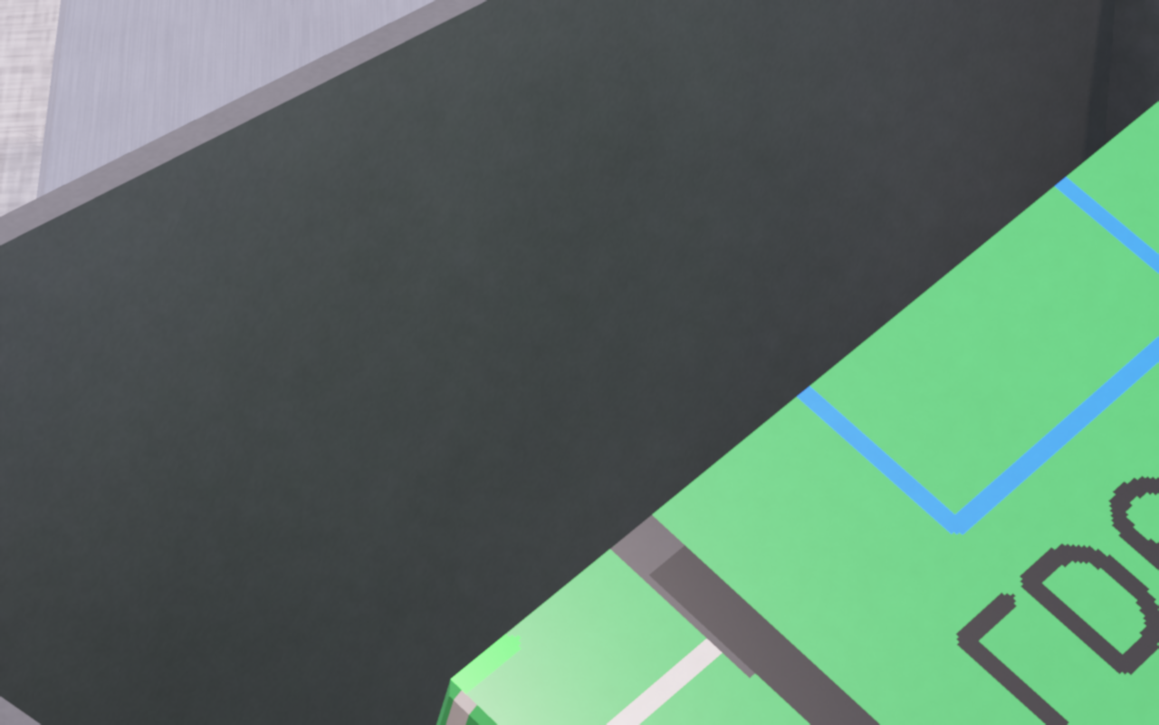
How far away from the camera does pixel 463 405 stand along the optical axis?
42.5 centimetres

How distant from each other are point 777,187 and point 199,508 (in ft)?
0.341

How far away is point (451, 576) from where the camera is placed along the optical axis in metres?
0.437

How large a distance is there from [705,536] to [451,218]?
0.125 meters

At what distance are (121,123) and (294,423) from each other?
1.073 ft

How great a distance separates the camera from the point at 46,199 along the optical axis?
0.363 m

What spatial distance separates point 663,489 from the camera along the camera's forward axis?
0.466 m

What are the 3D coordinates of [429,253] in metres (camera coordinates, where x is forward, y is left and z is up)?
(0.409, 0.018, 0.013)

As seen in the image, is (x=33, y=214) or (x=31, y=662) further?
(x=31, y=662)

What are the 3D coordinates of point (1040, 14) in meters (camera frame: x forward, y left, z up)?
(0.491, -0.068, 0.051)

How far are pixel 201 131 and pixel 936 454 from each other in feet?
0.360

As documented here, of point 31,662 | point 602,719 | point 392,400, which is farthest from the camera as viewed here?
point 392,400

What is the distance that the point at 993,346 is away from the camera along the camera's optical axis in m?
0.309

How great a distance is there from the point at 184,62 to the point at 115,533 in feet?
1.198

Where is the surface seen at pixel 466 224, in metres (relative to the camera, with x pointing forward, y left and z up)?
(0.412, 0.014, 0.017)

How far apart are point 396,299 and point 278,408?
21 mm

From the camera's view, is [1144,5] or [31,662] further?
[1144,5]

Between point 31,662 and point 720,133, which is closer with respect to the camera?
point 31,662

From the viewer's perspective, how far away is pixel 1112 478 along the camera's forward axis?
0.303 metres

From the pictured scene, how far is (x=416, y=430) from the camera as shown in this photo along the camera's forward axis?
16.55 inches

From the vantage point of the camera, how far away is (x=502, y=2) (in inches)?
15.78

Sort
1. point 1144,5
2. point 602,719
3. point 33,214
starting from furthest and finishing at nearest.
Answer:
point 1144,5 > point 33,214 > point 602,719

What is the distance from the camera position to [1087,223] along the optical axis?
1.049 feet
